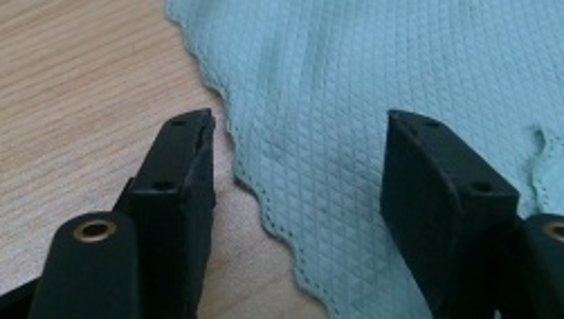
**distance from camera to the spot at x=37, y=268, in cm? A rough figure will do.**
10cm

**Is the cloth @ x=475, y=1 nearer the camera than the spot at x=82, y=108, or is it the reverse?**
the spot at x=82, y=108

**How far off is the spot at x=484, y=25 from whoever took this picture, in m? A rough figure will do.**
0.14m

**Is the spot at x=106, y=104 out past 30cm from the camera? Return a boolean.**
false

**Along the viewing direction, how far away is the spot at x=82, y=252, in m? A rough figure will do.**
0.06m

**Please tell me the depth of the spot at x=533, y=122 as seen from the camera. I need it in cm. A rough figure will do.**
13cm

